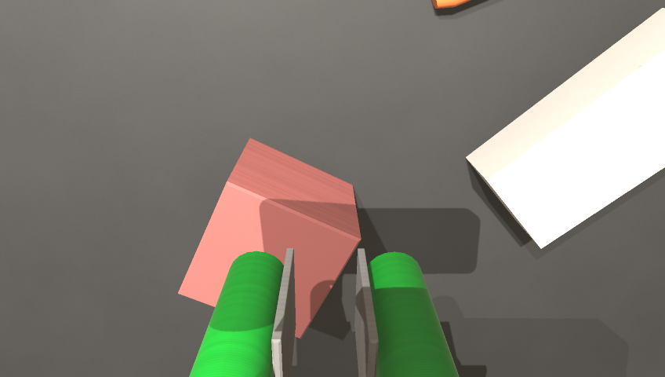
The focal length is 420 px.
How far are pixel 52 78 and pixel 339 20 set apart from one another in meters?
0.113

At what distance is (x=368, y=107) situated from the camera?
171 millimetres

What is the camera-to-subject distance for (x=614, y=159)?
15.5 centimetres

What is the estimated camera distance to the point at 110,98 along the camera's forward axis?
167 millimetres

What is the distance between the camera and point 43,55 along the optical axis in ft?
0.526

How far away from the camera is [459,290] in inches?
8.21

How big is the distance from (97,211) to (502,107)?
0.585 ft

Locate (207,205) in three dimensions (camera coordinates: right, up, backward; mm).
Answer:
(-55, -7, -187)

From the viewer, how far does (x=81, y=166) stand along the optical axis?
0.585ft

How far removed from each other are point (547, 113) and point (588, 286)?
0.101 meters

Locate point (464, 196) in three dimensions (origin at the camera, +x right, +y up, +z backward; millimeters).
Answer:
(59, -4, -188)

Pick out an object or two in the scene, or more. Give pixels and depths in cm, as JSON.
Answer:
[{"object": "cube", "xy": [275, 221], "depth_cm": 13.7}, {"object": "block", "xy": [583, 138], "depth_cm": 15.2}]

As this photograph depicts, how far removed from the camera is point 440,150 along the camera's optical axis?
0.179 m

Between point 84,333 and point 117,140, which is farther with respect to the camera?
point 84,333

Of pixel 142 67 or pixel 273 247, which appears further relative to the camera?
pixel 142 67

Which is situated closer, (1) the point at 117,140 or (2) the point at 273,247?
(2) the point at 273,247

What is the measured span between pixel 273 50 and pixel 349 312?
129mm

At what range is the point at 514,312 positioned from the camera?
21.5 centimetres
